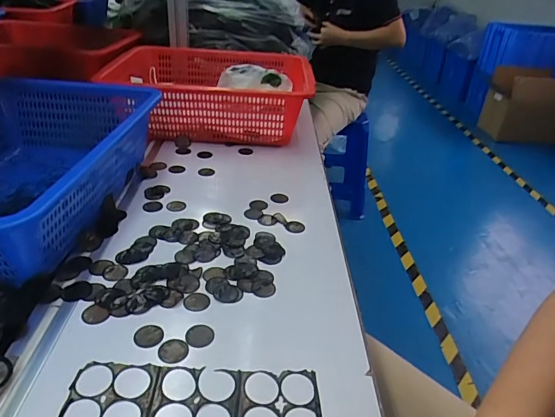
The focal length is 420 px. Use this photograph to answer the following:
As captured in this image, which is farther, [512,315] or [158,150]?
[512,315]

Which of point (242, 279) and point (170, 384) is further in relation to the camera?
point (242, 279)

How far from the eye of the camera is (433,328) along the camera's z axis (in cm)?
139.2

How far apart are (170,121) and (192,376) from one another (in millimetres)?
492

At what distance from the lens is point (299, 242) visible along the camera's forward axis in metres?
0.564

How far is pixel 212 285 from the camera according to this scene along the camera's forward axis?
477mm

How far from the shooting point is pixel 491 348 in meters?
1.337

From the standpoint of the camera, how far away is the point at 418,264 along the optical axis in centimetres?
168.0

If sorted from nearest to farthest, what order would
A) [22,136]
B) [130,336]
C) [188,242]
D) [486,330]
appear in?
[130,336], [188,242], [22,136], [486,330]

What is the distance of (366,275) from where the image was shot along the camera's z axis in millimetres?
1614

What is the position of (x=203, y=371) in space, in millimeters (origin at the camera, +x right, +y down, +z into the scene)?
(-67, 148, 385)

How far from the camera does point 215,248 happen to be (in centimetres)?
53.4

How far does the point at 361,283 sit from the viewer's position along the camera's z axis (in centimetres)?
157.0

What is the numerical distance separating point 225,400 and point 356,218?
62.65 inches

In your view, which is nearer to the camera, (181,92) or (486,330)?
(181,92)

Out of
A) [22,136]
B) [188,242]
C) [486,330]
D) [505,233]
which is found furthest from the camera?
[505,233]

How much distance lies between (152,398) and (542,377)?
1.007 ft

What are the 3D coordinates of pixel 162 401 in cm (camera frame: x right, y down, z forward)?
(-9.7, 16.3, 35.9)

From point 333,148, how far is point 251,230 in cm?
196.8

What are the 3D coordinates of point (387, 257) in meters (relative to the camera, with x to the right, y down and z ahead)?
(0.444, 0.198, 1.715)

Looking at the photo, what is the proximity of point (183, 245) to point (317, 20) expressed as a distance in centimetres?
124.5

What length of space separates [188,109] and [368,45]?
1100 mm

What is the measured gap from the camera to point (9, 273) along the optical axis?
1.417 ft
